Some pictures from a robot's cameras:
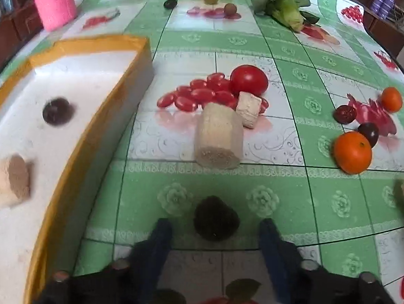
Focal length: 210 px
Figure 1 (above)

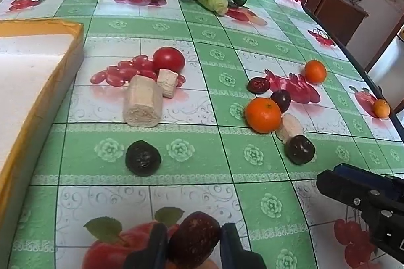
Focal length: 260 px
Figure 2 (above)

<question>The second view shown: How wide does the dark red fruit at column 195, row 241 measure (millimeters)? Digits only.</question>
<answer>28</answer>
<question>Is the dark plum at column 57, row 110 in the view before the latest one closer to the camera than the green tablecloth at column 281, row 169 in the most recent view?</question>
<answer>yes</answer>
